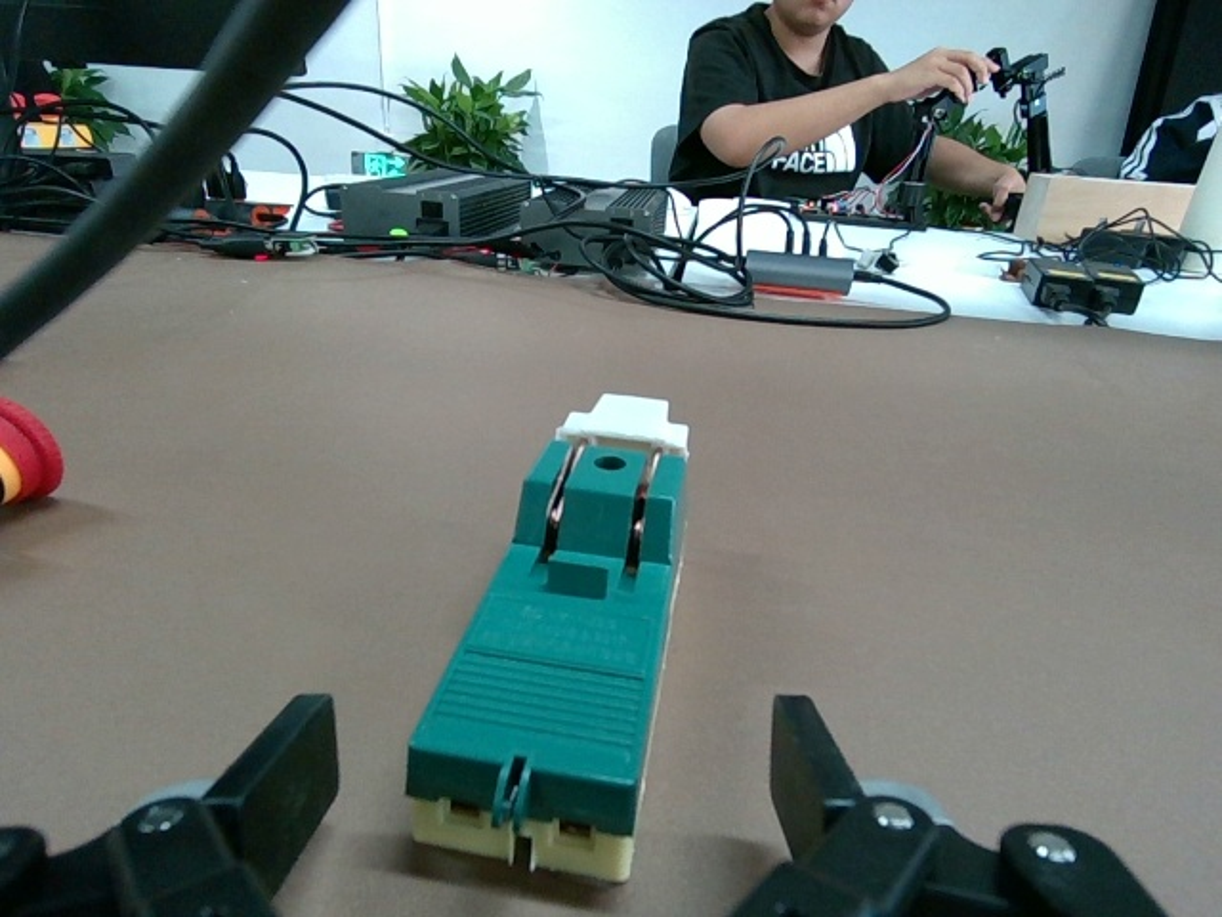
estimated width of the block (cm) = 4.4
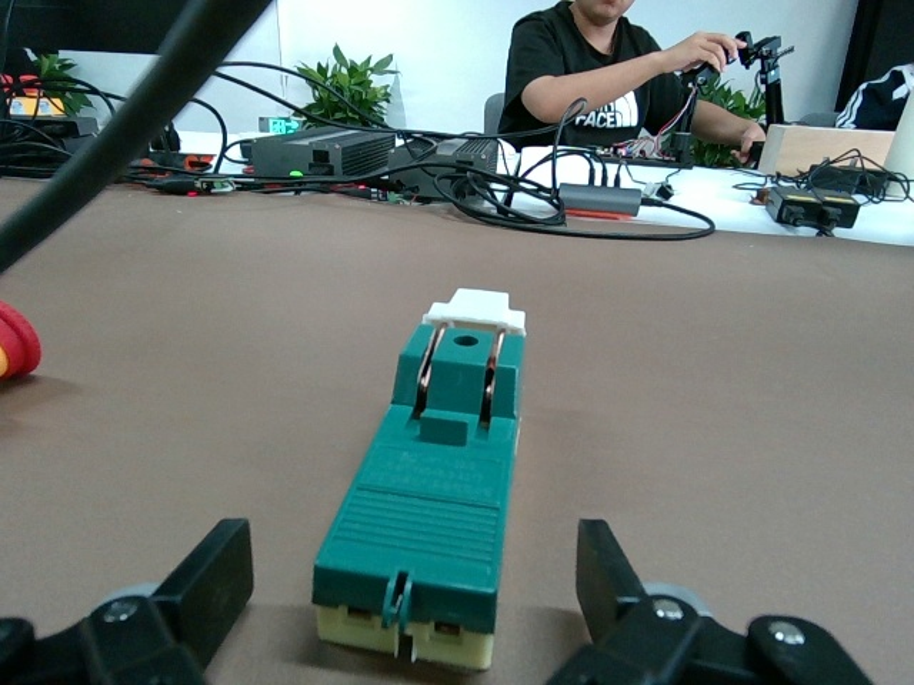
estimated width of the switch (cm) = 4.3
